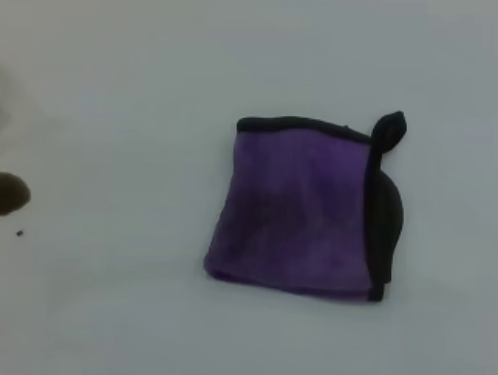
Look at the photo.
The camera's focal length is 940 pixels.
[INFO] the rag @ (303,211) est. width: 0.109 m
